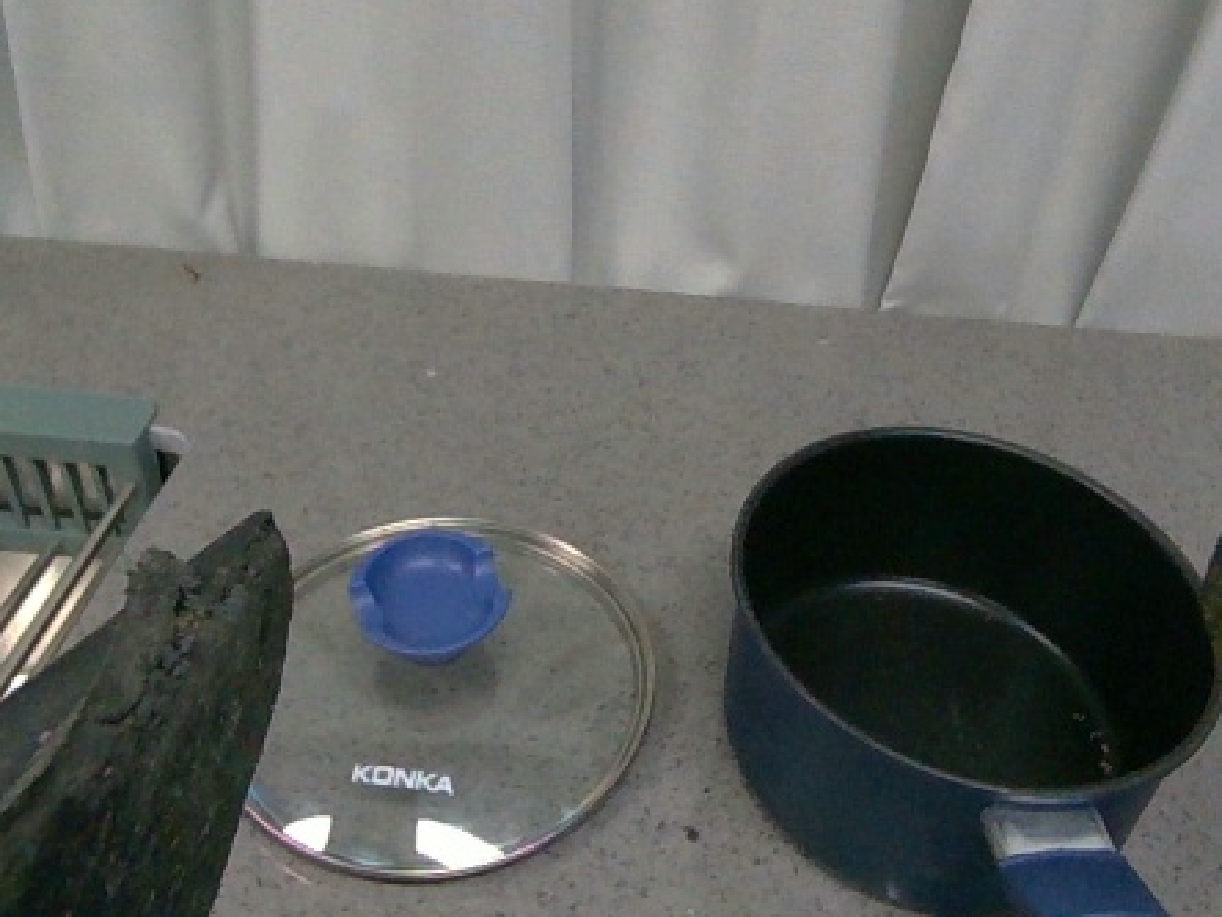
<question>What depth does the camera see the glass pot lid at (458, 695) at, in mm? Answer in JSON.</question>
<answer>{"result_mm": 434}</answer>
